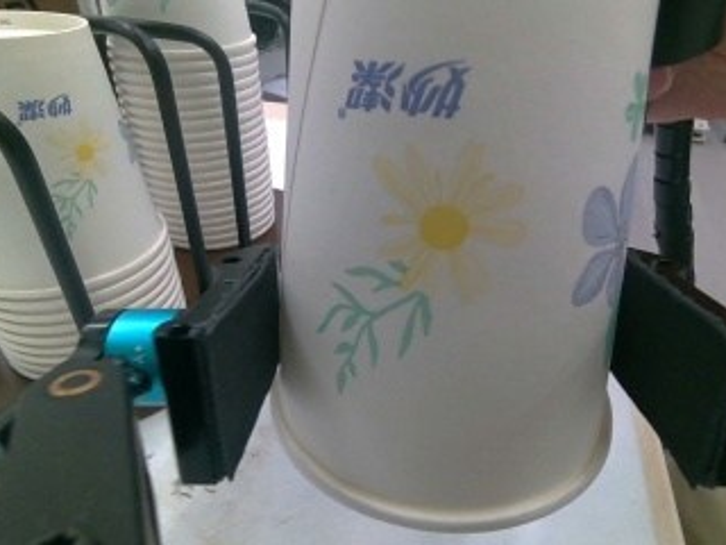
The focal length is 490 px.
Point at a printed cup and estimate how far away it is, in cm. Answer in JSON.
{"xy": [461, 185], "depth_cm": 7.1}
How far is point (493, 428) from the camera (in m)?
0.079
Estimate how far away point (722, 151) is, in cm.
216.7
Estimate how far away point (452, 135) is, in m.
0.069
